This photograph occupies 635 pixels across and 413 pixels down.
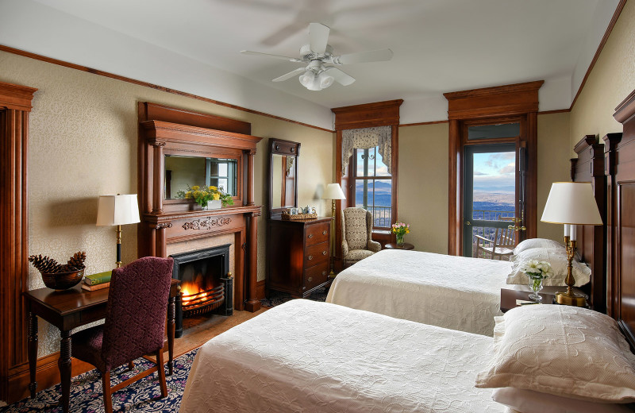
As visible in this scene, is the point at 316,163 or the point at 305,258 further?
the point at 316,163

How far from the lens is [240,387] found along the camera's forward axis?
163cm

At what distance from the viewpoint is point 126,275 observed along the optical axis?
2.25 m

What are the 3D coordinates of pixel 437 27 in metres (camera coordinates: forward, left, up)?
(2.95, -0.99, 1.47)

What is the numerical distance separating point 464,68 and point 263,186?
2.74 metres

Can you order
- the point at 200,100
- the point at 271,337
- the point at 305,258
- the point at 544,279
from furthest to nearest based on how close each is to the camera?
the point at 305,258
the point at 200,100
the point at 544,279
the point at 271,337

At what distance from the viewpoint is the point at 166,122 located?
324 centimetres

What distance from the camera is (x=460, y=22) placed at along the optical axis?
287cm

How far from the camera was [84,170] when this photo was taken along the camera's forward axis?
2.85 meters

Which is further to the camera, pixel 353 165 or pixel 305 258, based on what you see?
pixel 353 165

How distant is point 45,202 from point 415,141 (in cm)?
454

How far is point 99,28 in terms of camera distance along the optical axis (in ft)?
9.58

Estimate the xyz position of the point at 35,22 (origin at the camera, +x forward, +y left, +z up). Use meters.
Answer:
(2.54, 1.99, 1.30)

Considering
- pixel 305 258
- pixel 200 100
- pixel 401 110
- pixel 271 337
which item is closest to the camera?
pixel 271 337

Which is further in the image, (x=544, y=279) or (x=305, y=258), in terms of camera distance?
(x=305, y=258)

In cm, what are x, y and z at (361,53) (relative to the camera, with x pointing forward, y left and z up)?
(273, -33, 116)

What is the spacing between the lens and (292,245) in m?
4.59

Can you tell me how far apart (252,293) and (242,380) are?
2740 millimetres

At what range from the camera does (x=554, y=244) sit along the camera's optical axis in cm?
326

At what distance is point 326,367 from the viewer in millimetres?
1609

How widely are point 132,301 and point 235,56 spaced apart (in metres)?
2.53

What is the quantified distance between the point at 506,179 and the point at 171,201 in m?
4.30

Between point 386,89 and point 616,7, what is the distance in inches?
116
